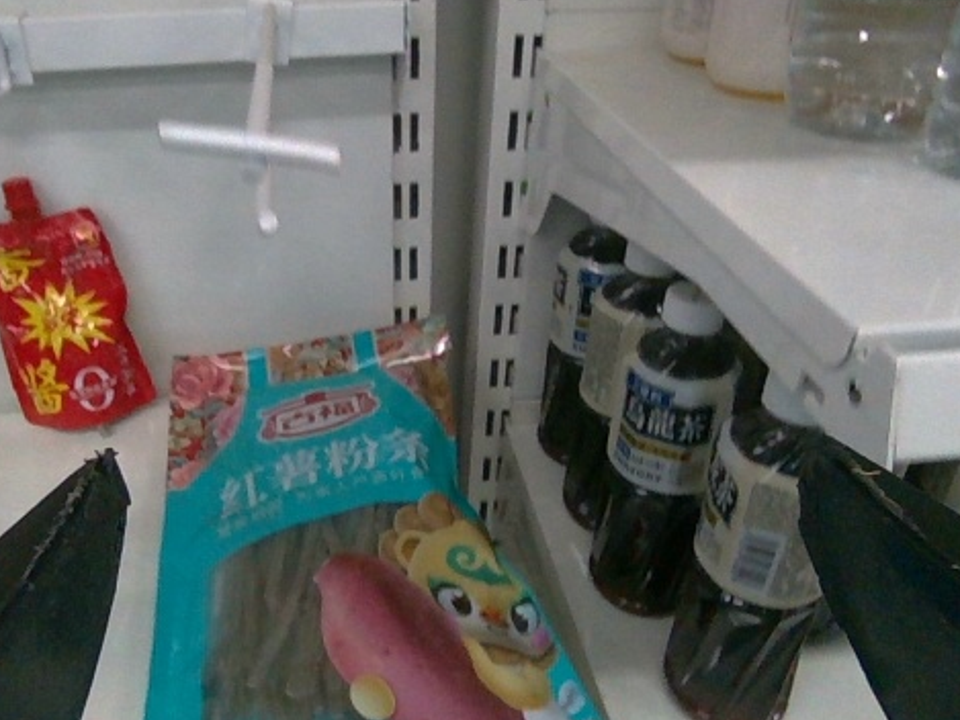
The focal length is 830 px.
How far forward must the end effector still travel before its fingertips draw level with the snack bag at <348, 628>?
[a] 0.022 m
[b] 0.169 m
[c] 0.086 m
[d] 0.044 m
[b]
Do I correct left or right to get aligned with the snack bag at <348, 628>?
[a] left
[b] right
[a]
